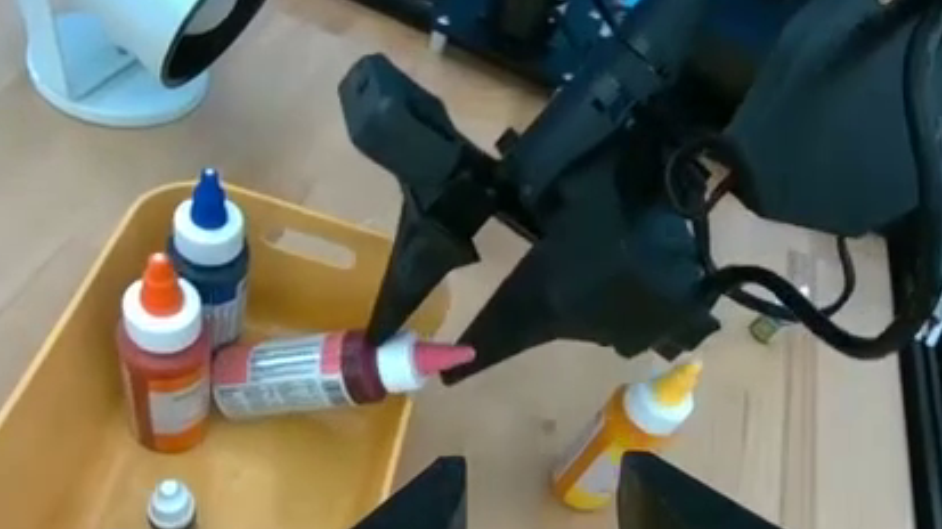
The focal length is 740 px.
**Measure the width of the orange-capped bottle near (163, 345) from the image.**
32 mm, roughly.

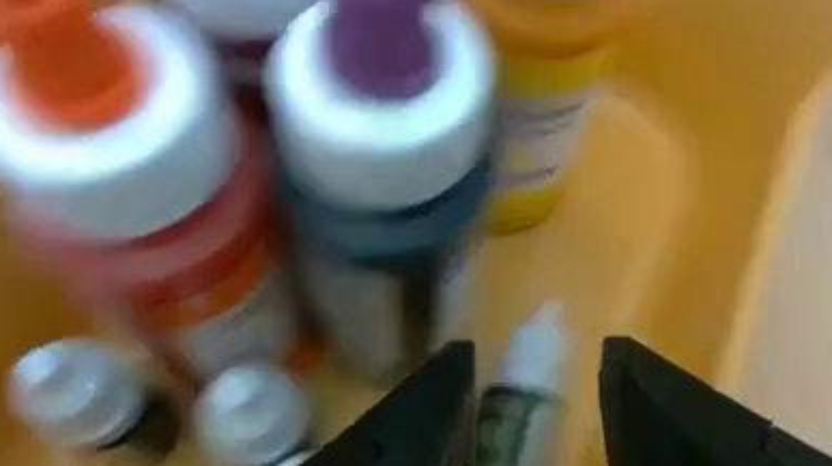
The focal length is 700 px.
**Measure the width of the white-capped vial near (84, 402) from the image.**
18 mm, roughly.

